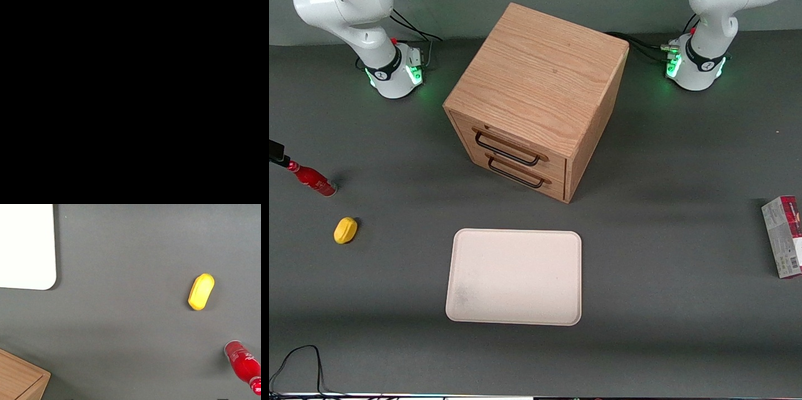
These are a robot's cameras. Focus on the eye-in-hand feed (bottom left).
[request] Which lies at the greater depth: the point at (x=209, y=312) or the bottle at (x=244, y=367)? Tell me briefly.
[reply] The point at (x=209, y=312) is more distant.
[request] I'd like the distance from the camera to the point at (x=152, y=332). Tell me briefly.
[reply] Its depth is about 58.6 centimeters.
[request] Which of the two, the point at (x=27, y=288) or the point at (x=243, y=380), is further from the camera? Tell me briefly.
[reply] The point at (x=27, y=288) sits farther back.
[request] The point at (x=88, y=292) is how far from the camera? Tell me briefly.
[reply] Somewhere near 59.0 centimeters.
